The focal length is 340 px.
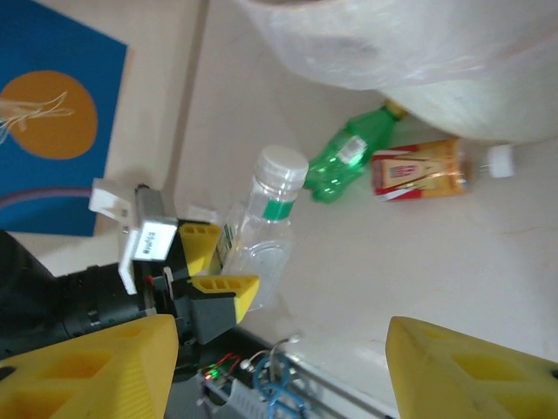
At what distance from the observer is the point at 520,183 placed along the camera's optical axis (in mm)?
333

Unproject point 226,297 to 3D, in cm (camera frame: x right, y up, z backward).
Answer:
(-4.0, -6.8, -26.6)

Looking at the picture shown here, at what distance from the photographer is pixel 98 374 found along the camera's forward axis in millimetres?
62

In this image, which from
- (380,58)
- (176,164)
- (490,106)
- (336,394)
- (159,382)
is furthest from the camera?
(176,164)

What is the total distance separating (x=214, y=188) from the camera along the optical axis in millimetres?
662

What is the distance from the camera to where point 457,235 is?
1.201 feet

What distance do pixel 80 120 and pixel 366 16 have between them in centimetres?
68.6

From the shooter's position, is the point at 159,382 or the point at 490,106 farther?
the point at 490,106

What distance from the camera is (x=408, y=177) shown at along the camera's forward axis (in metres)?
0.352

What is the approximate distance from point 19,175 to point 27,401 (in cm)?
69.4

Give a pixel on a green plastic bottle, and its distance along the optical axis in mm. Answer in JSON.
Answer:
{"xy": [342, 165], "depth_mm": 411}

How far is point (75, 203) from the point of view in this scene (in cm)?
67.9

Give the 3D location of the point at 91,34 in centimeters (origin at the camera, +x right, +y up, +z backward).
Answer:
(-36.5, 34.2, -66.4)

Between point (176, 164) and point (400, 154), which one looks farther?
point (176, 164)

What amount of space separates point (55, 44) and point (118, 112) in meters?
0.154

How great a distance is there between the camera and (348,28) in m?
0.145

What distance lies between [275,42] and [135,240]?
155 millimetres

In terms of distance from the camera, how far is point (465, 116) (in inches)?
10.29
